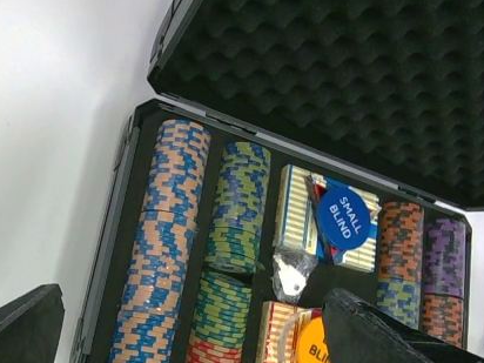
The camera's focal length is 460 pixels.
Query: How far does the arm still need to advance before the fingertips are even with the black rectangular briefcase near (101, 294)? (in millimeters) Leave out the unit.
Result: 82
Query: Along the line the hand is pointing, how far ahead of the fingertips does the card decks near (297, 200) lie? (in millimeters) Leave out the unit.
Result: 168
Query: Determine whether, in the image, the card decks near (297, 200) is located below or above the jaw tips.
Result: above
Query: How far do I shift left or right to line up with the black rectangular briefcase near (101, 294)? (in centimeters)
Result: 5.6 left
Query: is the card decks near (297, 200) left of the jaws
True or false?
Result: false
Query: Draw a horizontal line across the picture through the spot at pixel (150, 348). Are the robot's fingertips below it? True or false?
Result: false
